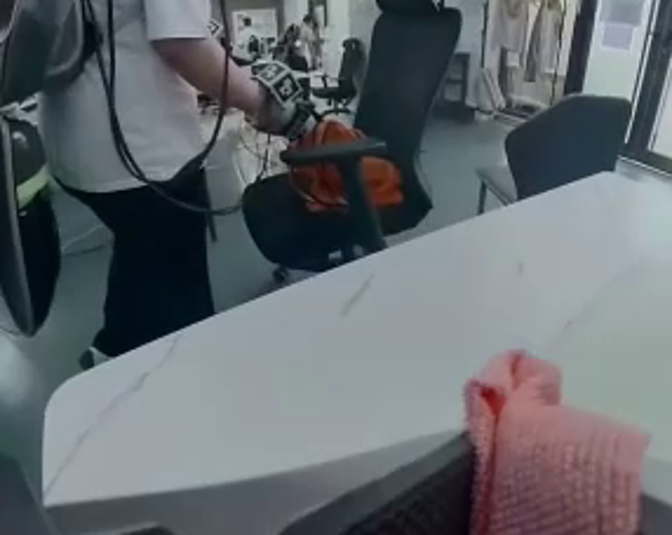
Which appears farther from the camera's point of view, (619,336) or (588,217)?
(588,217)

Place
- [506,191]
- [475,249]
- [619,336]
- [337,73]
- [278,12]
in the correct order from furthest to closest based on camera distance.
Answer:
[278,12], [337,73], [506,191], [475,249], [619,336]

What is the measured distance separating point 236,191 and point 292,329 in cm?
249.2

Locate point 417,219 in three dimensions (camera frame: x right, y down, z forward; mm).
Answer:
(255, -157, 1144)

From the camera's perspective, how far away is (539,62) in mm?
2486

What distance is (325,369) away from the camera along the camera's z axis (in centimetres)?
23.9

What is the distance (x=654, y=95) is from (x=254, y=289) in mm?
3325

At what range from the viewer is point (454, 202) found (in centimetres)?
216.6

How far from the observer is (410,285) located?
0.953 ft

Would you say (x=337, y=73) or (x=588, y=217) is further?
(x=337, y=73)

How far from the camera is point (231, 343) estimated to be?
0.900 ft

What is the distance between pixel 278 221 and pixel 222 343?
0.870 meters

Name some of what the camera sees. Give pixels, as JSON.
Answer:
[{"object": "pink cloth", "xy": [534, 526]}]

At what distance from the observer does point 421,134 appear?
99.6cm

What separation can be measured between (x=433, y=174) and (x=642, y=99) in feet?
6.677

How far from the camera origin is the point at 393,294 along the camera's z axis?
0.937ft

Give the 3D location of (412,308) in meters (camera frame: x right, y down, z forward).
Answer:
(0.056, 0.032, 0.268)

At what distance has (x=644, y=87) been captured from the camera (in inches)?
79.77
